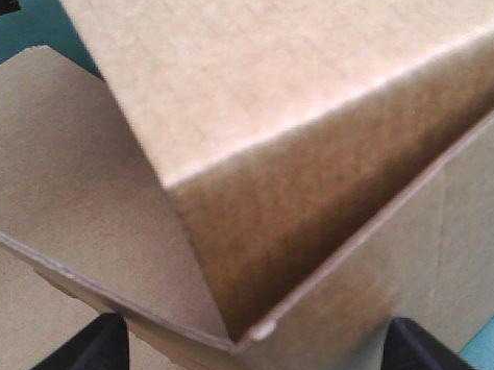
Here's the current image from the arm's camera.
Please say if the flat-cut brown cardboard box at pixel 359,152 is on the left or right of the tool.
right
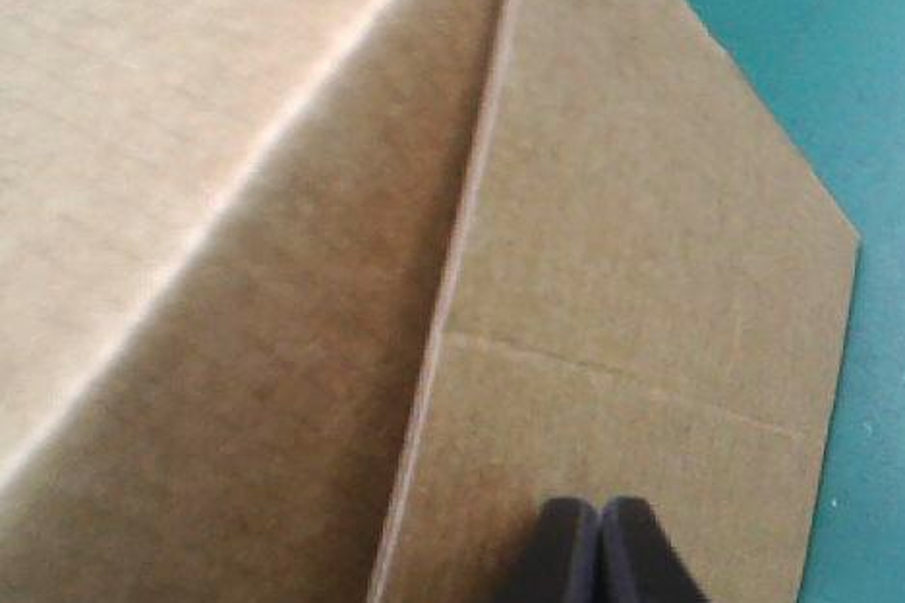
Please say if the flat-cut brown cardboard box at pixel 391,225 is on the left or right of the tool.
left
